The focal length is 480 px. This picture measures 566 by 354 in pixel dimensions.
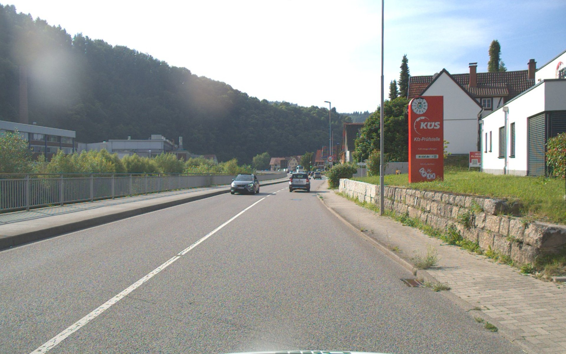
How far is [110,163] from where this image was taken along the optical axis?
261ft

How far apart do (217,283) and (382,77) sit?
11.6 metres

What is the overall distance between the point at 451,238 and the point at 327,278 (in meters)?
3.89

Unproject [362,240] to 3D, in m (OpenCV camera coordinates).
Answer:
(1.80, 1.51, 11.40)

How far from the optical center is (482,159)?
1149 inches

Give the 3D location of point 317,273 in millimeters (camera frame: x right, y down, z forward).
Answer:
(481, 1500, 7523)

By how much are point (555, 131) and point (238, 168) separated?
49.3 meters

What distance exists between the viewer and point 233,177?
56.3 meters

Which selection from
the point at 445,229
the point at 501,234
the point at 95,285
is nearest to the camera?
the point at 95,285

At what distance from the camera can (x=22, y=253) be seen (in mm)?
9092

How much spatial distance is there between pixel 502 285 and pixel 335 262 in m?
2.98

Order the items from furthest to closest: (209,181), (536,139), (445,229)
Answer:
(209,181) > (536,139) > (445,229)

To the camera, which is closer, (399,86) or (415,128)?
(415,128)

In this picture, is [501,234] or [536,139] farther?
[536,139]

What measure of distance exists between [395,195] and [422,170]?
1732mm

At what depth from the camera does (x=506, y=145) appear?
2238 centimetres

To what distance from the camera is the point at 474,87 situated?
161 feet

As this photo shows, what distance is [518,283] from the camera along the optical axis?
6396mm

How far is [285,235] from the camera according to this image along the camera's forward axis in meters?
12.1

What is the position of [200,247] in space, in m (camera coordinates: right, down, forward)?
(-1.82, 1.46, 9.94)

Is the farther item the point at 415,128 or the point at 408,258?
the point at 415,128

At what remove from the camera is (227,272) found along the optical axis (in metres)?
7.47

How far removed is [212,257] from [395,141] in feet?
129
